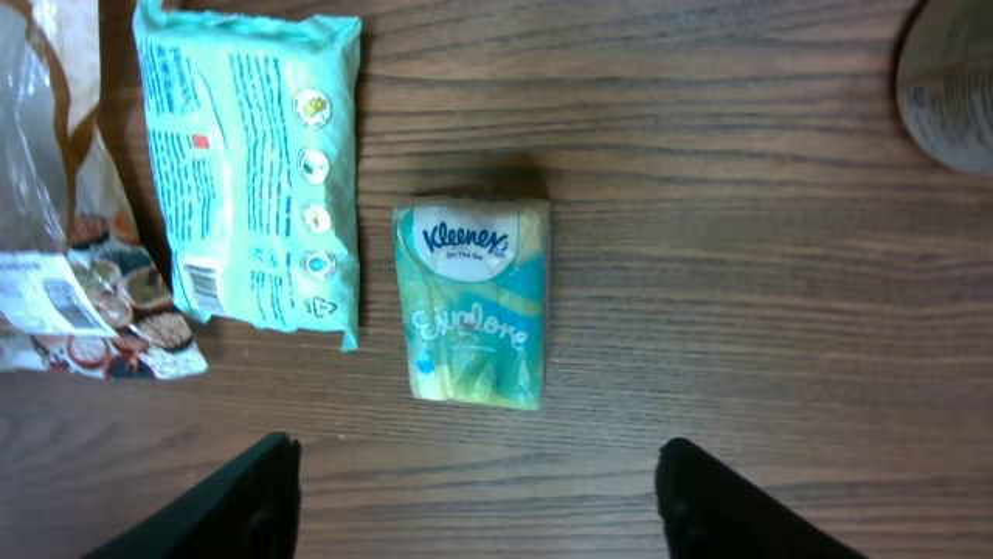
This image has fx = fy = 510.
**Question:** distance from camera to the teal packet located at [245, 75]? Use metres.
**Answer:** Approximately 0.161 m.

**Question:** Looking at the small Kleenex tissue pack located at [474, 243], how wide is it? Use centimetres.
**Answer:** That'd be about 5.1 cm.

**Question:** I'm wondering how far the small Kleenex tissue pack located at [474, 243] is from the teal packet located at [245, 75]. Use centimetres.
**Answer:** I get 9.1 cm.

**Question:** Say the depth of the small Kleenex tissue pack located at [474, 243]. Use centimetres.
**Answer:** Its depth is about 16.7 cm.

